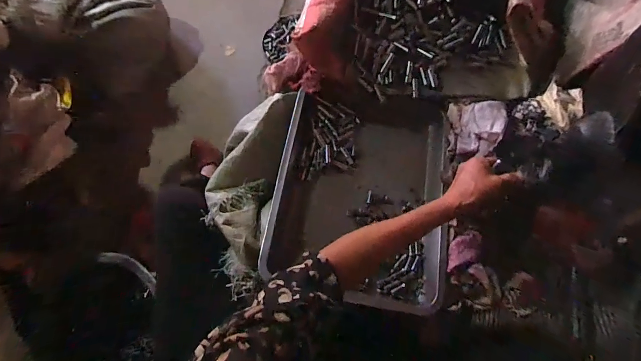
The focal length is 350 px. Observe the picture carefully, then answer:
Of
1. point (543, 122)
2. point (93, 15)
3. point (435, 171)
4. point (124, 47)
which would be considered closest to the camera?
point (543, 122)

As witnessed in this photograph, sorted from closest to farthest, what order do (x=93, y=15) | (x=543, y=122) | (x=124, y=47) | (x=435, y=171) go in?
1. (x=543, y=122)
2. (x=435, y=171)
3. (x=93, y=15)
4. (x=124, y=47)

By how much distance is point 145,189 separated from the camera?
112.6 cm

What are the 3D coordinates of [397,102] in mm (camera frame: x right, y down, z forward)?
(140, -142, 643)

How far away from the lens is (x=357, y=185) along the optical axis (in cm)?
62.9

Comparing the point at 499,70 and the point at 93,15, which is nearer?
the point at 499,70

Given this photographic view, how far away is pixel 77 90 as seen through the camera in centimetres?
99.5

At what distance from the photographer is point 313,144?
640 mm

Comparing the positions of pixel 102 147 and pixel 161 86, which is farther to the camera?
pixel 161 86

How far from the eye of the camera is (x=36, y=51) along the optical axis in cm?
88.2

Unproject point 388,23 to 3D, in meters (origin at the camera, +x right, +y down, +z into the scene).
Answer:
(0.124, -0.284, 0.641)

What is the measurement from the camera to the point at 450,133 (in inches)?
24.75

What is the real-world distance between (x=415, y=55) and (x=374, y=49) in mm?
76

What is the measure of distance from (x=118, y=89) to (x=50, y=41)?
8.14 inches

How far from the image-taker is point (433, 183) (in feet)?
2.028

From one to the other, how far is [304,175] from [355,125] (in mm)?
142

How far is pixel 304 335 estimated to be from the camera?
333mm

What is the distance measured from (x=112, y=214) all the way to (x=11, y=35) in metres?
0.525

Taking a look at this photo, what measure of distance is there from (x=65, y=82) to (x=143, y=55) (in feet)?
0.918

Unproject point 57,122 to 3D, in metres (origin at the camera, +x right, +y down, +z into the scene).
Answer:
(-0.676, -0.150, 0.909)

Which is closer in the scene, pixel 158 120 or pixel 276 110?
pixel 276 110

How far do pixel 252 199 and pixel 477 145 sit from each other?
0.400 metres

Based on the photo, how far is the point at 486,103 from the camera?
0.610 meters
